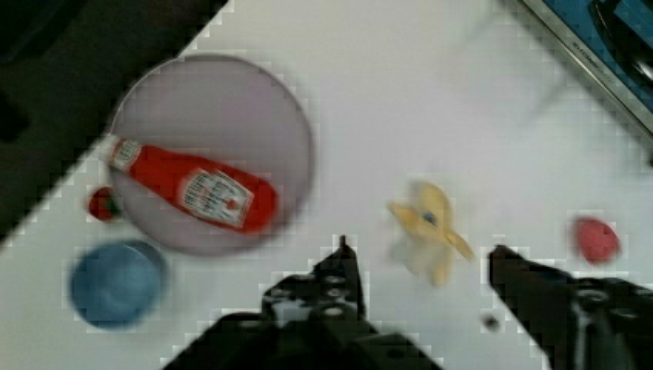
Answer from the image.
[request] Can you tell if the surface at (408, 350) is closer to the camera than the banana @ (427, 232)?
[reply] yes
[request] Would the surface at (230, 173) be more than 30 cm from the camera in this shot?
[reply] yes
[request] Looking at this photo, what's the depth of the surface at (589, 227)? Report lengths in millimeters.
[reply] 594 mm or so.
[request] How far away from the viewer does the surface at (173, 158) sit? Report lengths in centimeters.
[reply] I'd estimate 55.7 cm.
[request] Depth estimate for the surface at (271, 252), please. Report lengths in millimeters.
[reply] Approximately 581 mm.
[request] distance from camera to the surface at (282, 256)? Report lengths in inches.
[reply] Depth: 22.9 in.
